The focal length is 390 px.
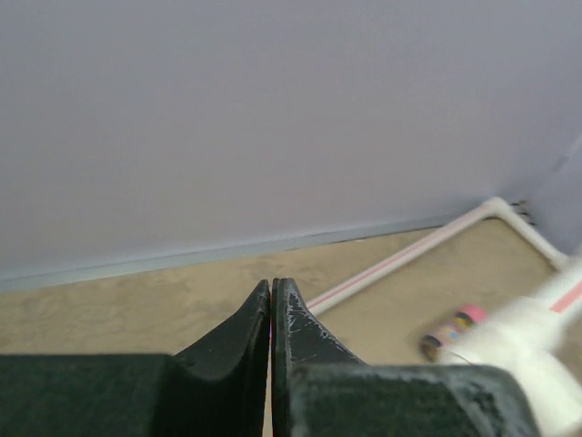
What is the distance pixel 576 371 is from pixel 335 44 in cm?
64.5

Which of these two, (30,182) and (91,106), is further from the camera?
(30,182)

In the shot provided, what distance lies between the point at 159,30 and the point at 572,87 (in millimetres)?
629

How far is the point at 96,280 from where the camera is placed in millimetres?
604

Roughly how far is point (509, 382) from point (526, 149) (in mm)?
824

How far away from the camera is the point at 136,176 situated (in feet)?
1.675

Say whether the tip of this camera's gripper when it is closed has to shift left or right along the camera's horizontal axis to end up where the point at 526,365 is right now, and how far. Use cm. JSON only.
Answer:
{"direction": "right", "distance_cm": 12.0}

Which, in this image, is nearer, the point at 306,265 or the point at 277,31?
the point at 277,31

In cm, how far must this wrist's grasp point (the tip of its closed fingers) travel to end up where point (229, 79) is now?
34.8

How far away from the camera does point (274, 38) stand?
0.415 m

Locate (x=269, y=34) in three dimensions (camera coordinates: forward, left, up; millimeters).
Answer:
(410, 22, 192)

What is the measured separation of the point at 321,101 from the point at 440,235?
1.301 ft

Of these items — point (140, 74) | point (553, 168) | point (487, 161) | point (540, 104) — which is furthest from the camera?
point (553, 168)

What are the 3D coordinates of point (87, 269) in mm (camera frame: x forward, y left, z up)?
(613, 317, -79)

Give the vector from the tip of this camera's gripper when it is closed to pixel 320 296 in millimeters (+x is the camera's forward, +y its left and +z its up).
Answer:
(478, -52, -98)

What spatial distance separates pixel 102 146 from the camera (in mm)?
461

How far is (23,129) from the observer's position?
1.373ft

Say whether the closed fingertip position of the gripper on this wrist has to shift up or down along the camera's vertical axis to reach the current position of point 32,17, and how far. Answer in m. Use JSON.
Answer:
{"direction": "up", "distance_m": 0.200}

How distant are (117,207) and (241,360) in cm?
52.4

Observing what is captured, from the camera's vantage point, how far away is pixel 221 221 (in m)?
0.628

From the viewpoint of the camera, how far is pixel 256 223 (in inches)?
25.86

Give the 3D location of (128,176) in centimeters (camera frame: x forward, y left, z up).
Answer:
(50.7, 20.9, 5.4)

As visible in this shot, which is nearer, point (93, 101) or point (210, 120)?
point (93, 101)

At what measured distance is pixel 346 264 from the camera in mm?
695

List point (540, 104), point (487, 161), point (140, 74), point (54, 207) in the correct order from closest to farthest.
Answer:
point (140, 74) → point (54, 207) → point (540, 104) → point (487, 161)

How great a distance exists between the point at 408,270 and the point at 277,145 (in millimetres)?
348

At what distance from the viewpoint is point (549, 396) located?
180mm
